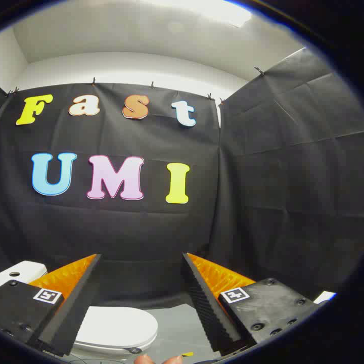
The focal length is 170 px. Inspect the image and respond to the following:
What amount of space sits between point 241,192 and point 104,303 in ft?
4.387

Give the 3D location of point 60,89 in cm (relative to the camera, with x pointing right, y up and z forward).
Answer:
(-97.0, 95.9, 92.3)

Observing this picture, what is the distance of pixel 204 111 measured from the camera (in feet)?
4.425

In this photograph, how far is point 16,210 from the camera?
0.659 metres

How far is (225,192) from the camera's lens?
116.9 cm

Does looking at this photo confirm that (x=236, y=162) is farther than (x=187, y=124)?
No

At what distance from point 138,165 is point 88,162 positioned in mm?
338

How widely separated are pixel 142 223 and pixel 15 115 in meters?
1.485

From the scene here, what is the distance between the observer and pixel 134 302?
0.889 m

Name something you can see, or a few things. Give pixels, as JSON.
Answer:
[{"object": "lid", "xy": [120, 326]}, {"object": "white cistern", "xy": [11, 275]}]

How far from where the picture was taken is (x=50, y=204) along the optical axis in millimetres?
779

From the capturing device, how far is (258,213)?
0.906 meters

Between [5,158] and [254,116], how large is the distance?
1827 mm

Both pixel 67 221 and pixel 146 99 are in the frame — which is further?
pixel 146 99

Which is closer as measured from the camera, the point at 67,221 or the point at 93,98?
the point at 67,221

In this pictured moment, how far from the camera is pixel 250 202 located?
3.179 feet

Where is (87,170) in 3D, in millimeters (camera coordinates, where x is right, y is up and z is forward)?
(-592, 89, 923)

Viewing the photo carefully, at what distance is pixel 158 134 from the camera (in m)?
1.166
